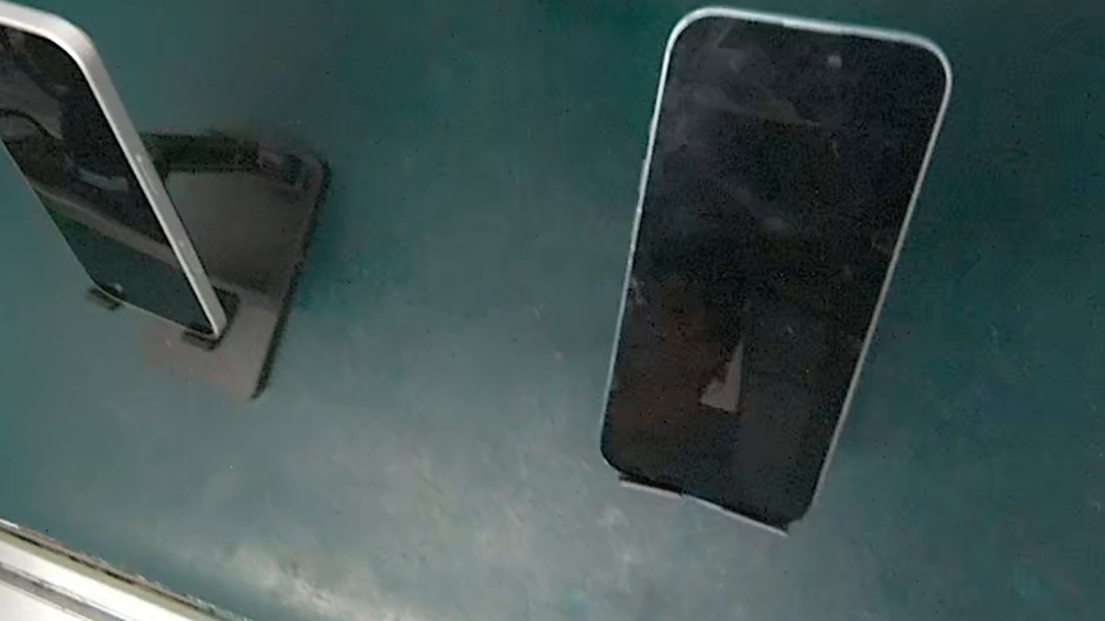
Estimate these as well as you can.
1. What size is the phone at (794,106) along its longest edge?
approx. 14.2 centimetres
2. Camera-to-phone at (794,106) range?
approx. 22.9 centimetres
